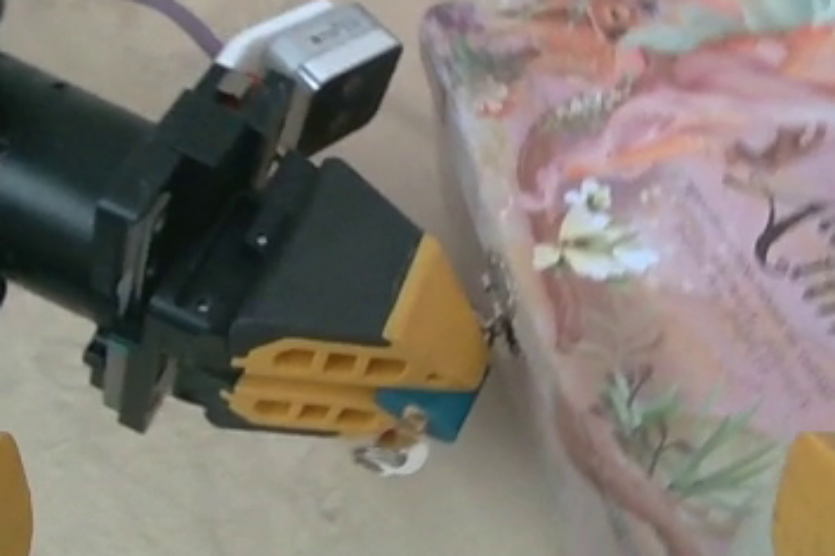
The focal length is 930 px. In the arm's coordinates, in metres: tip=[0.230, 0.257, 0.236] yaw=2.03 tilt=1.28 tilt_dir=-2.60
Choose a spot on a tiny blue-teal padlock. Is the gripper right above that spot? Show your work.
Tiny blue-teal padlock: pixel (446, 415)
Spot straight below the gripper: below the picture
Error right in the picture ≈ -0.023 m
Error up in the picture ≈ 0.086 m
Picture right, in the arm's axes = (cos(yaw), sin(yaw)) = (cos(2.03), sin(2.03)) = (-0.443, 0.896)
Picture up, in the arm's axes = (-sin(yaw), cos(yaw)) = (-0.896, -0.443)
Move = error right · picture right + error up · picture up = -0.023 · (-0.443, 0.896) + 0.086 · (-0.896, -0.443) = (-0.067, -0.059) m
Target = tip + move = (0.230, 0.257) + (-0.067, -0.059) = (0.163, 0.198) m
Distance to move = √((-0.067)² + (-0.059)²) = 0.089 m
Lined up (within 0.02 m)? 0.089 ≥ 0.02, so no
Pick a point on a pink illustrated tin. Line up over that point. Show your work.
Pink illustrated tin: pixel (777, 267)
Spot straight below the gripper: below the picture
Error right in the picture ≈ 0.070 m
Error up in the picture ≈ 0.117 m
Picture right, in the arm's axes = (cos(yaw), sin(yaw)) = (cos(2.03), sin(2.03)) = (-0.443, 0.896)
Picture up, in the arm's axes = (-sin(yaw), cos(yaw)) = (-0.896, -0.443)
Move = error right · picture right + error up · picture up = 0.070 · (-0.443, 0.896) + 0.117 · (-0.896, -0.443) = (-0.136, 0.011) m
Target = tip + move = (0.230, 0.257) + (-0.136, 0.011) = (0.094, 0.268) m
Distance to move = √((-0.136)² + 0.011²) = 0.136 m
Already lined up (within 0.02 m)? 0.136 ≥ 0.02, so no
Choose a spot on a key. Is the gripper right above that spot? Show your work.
Key: pixel (392, 460)
Spot straight below the gripper: below the picture
Error right in the picture ≈ -0.052 m
Error up in the picture ≈ 0.100 m
Picture right, in the arm's axes = (cos(yaw), sin(yaw)) = (cos(2.03), sin(2.03)) = (-0.443, 0.896)
Picture up, in the arm's axes = (-sin(yaw), cos(yaw)) = (-0.896, -0.443)
Move = error right · picture right + error up · picture up = -0.052 · (-0.443, 0.896) + 0.100 · (-0.896, -0.443) = (-0.067, -0.091) m
Target = tip + move = (0.230, 0.257) + (-0.067, -0.091) = (0.163, 0.166) m
Distance to move = √((-0.067)² + (-0.091)²) = 0.113 m
Lined up (within 0.02 m)? 0.113 ≥ 0.02, so no
